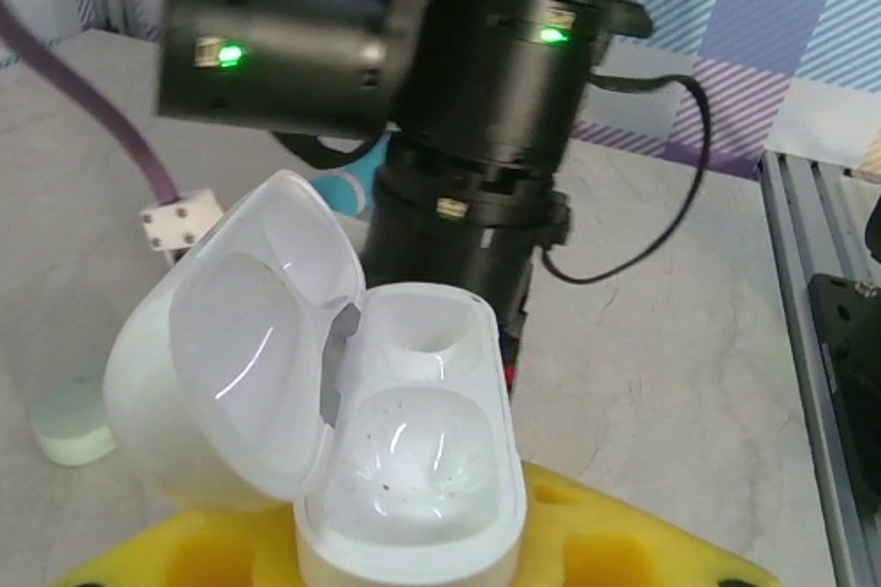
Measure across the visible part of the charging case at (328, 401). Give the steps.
Physical size: about 3.9 cm
Endpoints: (175, 269), (516, 563)
Apparent size = sqrt((516 - 175)^2 + (563 - 269)^2) = 450 px
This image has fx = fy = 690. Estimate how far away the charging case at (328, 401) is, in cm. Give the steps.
Depth = focal length * physical size / apparent size = 690 * 3.9 / 450 = 6.0 cm
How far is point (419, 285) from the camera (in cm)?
10.1
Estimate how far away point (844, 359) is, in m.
0.42
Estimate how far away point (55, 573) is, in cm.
27.9
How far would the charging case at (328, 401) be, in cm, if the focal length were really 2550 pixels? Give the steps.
Depth = focal length * physical size / apparent size = 2550 * 3.9 / 450 = 22.1 cm
